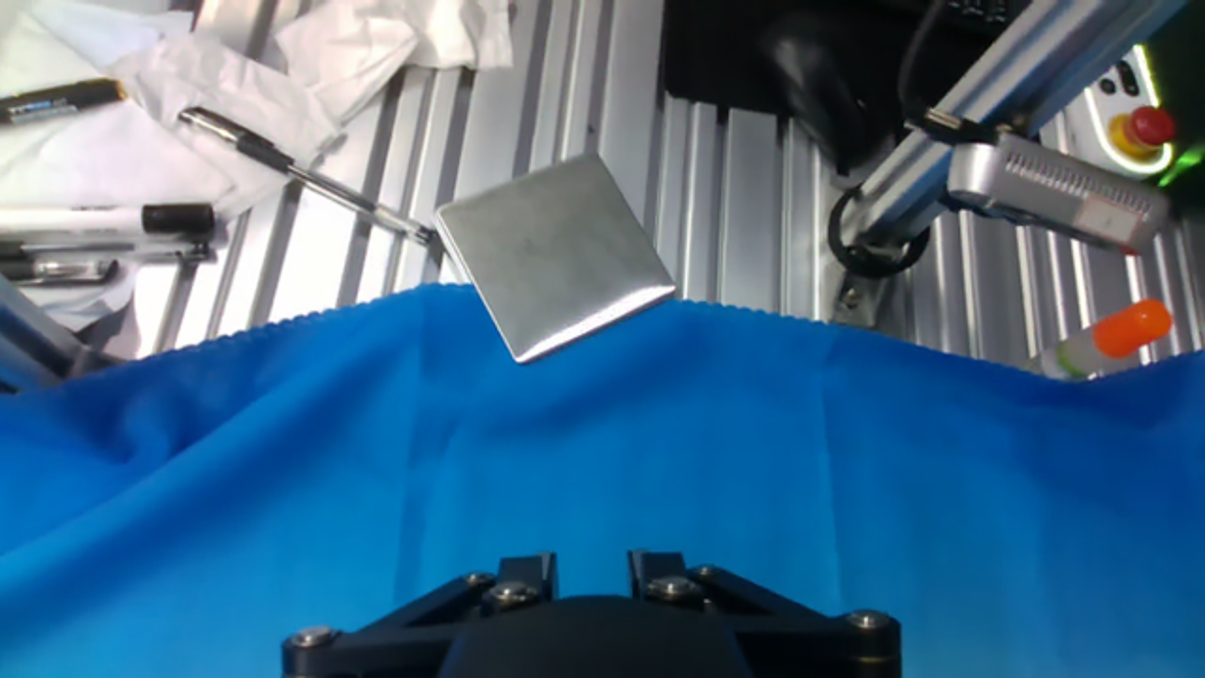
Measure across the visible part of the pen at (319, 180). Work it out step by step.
True size ~ 14.6 cm
Opposite edges: (185, 110), (429, 237)
Size in the image = sqrt((429 - 185)**2 + (237 - 110)**2) = 275 px
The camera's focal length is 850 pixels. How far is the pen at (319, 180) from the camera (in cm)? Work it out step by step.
Distance = focal length * true size / size in the image = 850 * 14.6 / 275 = 45.1 cm
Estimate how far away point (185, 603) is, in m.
0.38
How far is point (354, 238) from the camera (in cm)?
45.8
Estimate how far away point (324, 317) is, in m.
0.43
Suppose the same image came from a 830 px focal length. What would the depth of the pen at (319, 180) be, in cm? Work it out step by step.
Distance = focal length * true size / size in the image = 830 * 14.6 / 275 = 44.1 cm
